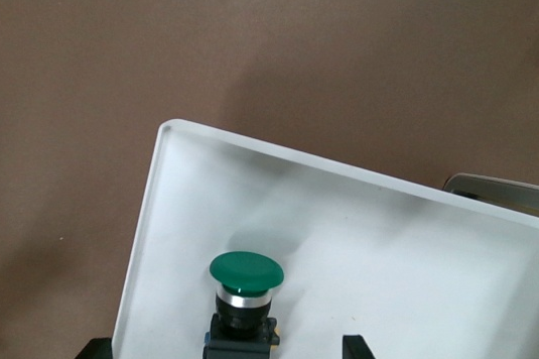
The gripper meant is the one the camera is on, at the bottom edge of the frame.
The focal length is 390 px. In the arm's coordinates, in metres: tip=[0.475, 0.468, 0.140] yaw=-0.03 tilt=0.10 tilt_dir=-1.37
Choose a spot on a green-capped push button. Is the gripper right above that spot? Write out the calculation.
Green-capped push button: pixel (243, 326)
Where the gripper would land: (229, 297)
Error right in the picture ≈ 0.007 m
Error up in the picture ≈ -0.020 m
Picture right, in the arm's axes = (cos(yaw), sin(yaw)) = (cos(-0.03), sin(-0.03)) = (1.000, -0.030)
Picture up, in the arm's axes = (-sin(yaw), cos(yaw)) = (0.030, 1.000)
Move = error right · picture right + error up · picture up = 0.007 · (1.000, -0.030) + (-0.020) · (0.030, 1.000) = (0.006, -0.020) m
Target = tip + move = (0.475, 0.468) + (0.006, -0.020) = (0.481, 0.448) m
Distance to move = √(0.006² + (-0.020)²) = 0.021 m
Lined up (within 0.02 m)? 0.021 ≥ 0.02, so no
